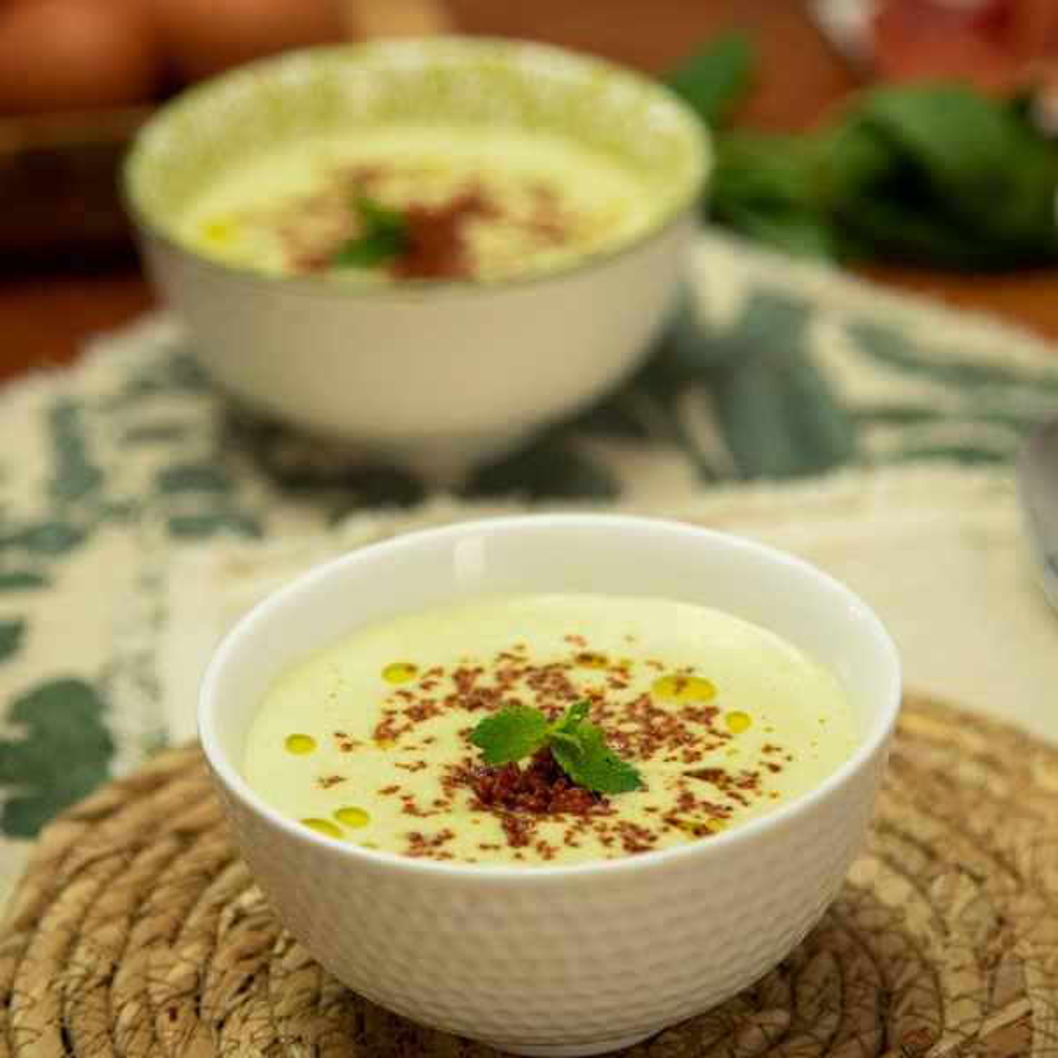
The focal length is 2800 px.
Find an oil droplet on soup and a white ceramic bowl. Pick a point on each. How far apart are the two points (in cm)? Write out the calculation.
Oil droplet on soup: at (683, 688), depth ≈ 51.6 cm
White ceramic bowl: at (424, 328), depth ≈ 72.9 cm
Offset across the image ≈ 9.9 cm
Depth offset = 72.9 − 51.6 = 21.3 cm
Total distance = √(offset across the image² + depth offset²) = √(9.9² + 21.3²) = 23.5 cm
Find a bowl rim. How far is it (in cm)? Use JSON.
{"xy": [584, 866], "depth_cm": 44.3}
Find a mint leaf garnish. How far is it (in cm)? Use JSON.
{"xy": [563, 746], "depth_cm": 48.1}
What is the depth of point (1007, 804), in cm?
56.0
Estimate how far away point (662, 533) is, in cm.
54.2
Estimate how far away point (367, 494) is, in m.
0.777
